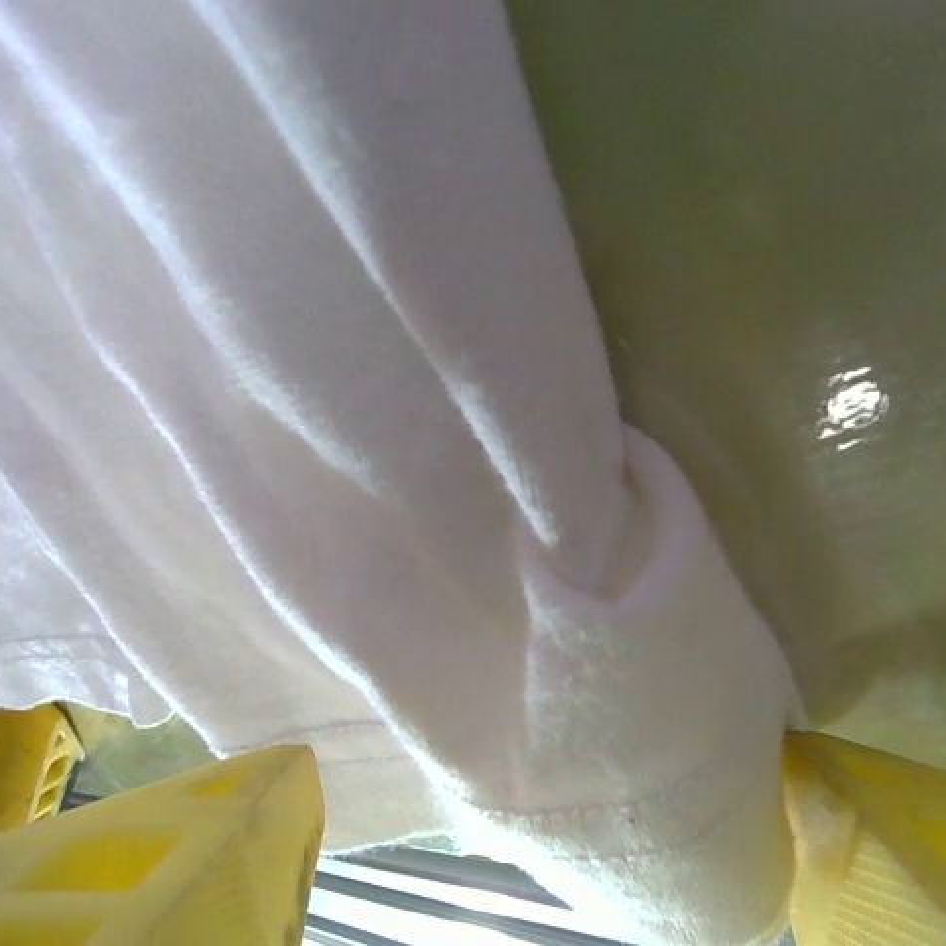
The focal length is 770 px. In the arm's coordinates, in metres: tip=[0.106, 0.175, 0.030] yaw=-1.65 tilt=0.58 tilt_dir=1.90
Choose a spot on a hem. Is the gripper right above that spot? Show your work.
Hem: pixel (653, 832)
Where the gripper would land: (544, 774)
Gap right in the image ≈ 0.016 m
Gap up in the image ≈ 0.010 m (measured parallel to the ground, though from here the point appears below the landing spot)
Image right, in the arm's axes = (cos(yaw), sin(yaw)) = (cos(-1.65), sin(-1.65)) = (-0.079, -0.997)
Image up, in the arm's axes = (-sin(yaw), cos(yaw)) = (0.997, -0.079)
Move = gap right * image right + gap up * image up = 0.016 * (-0.079, -0.997) + 0.010 * (0.997, -0.079) = (0.009, -0.017) m
Goal = tip + move = (0.106, 0.175) + (0.009, -0.017) = (0.115, 0.158) m
Length of the move = sqrt(0.009^2 + (-0.017)^2) = 0.019 m
Lined up (within 0.02 m)? 0.019 < 0.02, so yes
